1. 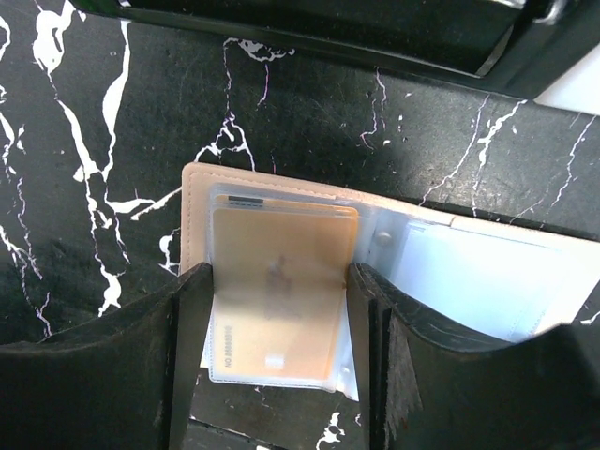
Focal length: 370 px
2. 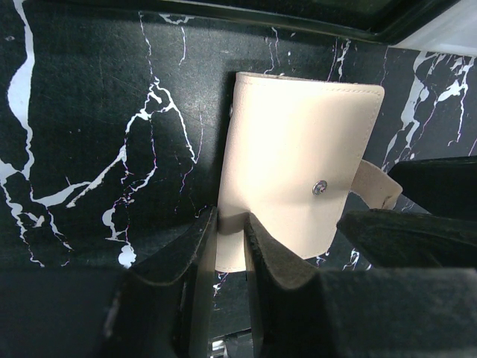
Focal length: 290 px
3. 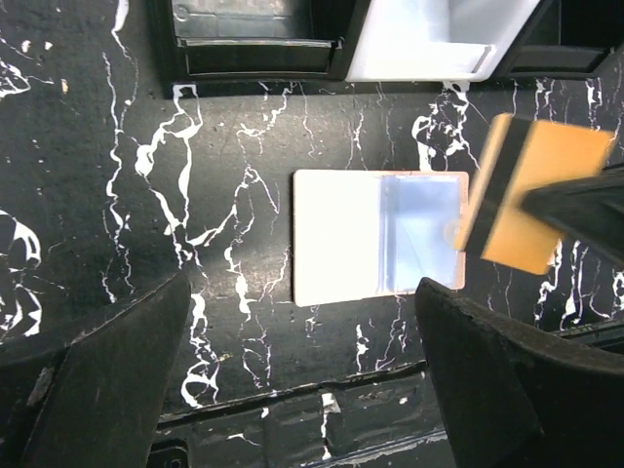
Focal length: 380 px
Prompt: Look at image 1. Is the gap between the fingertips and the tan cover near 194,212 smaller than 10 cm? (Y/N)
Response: Y.

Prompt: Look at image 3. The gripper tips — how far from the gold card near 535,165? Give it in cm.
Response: 14.6 cm.

